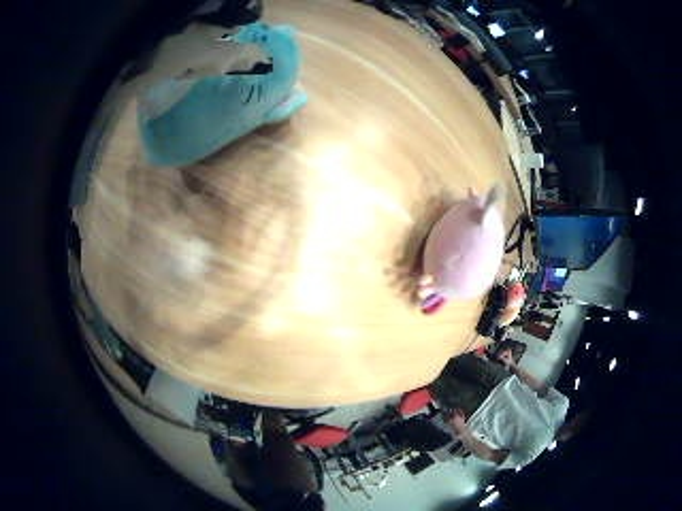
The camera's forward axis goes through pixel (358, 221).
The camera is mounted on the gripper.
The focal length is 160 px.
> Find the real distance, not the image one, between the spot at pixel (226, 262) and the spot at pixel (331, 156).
Straight line: 0.134 m.
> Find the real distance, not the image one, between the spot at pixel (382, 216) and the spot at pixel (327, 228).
Straight line: 0.061 m.
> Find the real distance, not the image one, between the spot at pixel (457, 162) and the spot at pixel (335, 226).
Straight line: 0.222 m.
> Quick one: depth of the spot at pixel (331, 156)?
The camera is 0.140 m from the spot at pixel (331, 156).
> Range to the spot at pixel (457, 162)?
Roughly 0.217 m from the viewpoint.
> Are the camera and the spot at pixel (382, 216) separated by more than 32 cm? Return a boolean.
false
